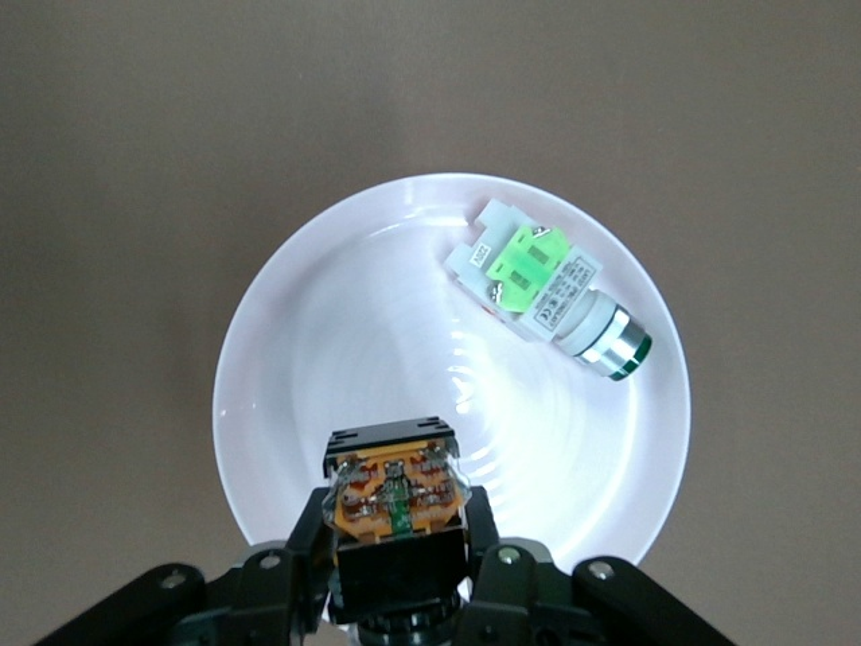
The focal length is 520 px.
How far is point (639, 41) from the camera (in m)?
0.229
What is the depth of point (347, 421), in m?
0.212
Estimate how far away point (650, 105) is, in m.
0.228
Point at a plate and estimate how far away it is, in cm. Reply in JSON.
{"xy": [354, 330], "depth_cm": 21.2}
